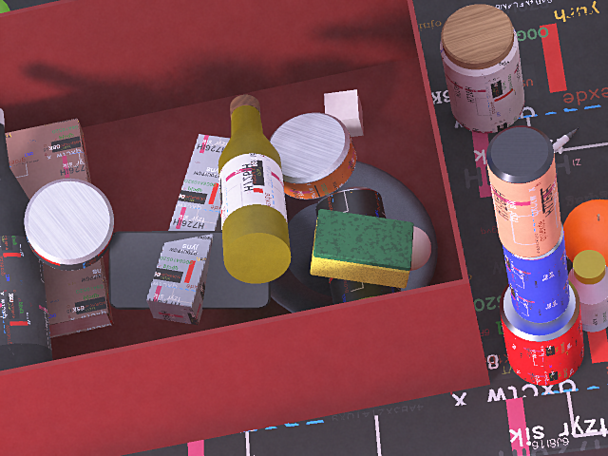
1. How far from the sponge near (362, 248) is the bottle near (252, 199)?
0.11 m
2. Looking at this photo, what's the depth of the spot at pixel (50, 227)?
1.61 m
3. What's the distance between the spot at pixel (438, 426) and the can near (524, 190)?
0.38 m
